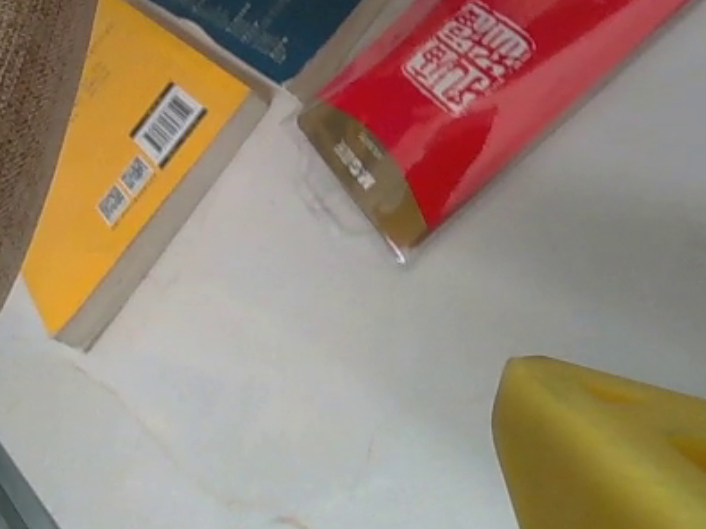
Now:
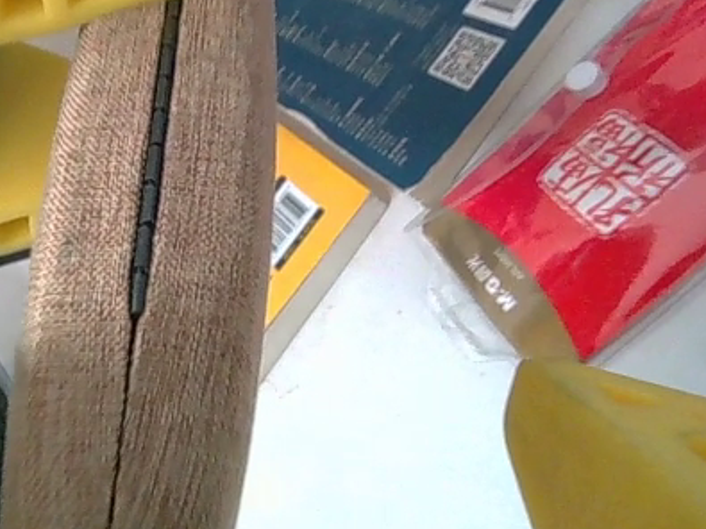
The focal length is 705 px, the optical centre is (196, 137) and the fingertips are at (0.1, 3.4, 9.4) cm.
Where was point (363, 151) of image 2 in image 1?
[247, 52]
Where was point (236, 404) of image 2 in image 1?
[26, 95]
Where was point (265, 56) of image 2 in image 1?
out of view
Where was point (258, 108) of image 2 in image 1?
out of view
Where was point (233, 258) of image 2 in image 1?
out of view
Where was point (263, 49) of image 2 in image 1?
out of view
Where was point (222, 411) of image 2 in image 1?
[10, 94]
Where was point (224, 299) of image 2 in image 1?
[24, 11]
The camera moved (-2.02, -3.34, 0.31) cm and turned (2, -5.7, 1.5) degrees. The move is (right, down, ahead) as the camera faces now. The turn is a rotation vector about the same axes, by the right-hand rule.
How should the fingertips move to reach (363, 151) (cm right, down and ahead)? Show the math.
Match in image 1: (247, 52)
Lens distortion: small
With the camera's turn undone = (247, 52) rotated by (-2, 5.7, -1.5) degrees = (316, 74)
Shift in y = 74 - 151 = -77 px
Pixels from centre = 74 - 137 = -63 px
Depth = (focal length · move down - pixels from centre · move ahead) / shift = (705 · (-3.34) - (-63) · 0.31) / (-77) = (-2354.7 - (-19.53)) / (-77) = -2335.17 / (-77) = 30.3 cm
Right of the camera = (x - centre x) · depth / focal length = (363 - 196) · 30.3 / 705 = 7.2 cm
Down from the camera = (y - centre y) · depth / focal length = (151 - 137) · 30.3 / 705 = 0.6 cm
Offset = (right, down, depth) - fingertips = (7.2, 0.6, 30.3) - (0.1, 3.4, 9.4) = (7.1, -2.8, 20.9) cm
Between the fingers? no
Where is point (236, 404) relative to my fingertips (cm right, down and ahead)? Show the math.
Match in image 1: (26, 95)
Lens distortion: small
With the camera's turn undone = (26, 95) rotated by (-2, 5.7, -1.5) degrees = (98, 124)
Shift in y = 124 - 404 = -280 px
Pixels from centre = 124 - 137 = -13 px
Depth = (focal length · move down - pixels from centre · move ahead) / shift = (705 · (-3.34) - (-13) · 0.31) / (-280) = (-2354.7 - (-4.03)) / (-280) = -2350.67 / (-280) = 8.4 cm
Right of the camera = (x - centre x) · depth / focal length = (236 - 196) · 8.4 / 705 = 0.5 cm
Down from the camera = (y - centre y) · depth / focal length = (404 - 137) · 8.4 / 705 = 3.2 cm
Offset = (right, down, depth) - fingertips = (0.5, 3.2, 8.4) - (0.1, 3.4, 9.4) = (0.4, -0.2, -1.0) cm
Between the fingers? yes
